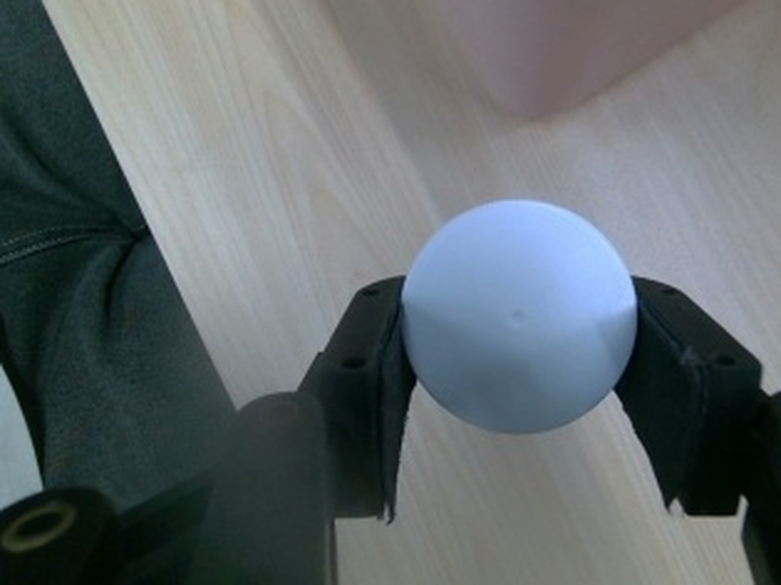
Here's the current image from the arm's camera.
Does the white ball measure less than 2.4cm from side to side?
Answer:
no
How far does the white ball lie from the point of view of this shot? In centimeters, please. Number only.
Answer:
8.8
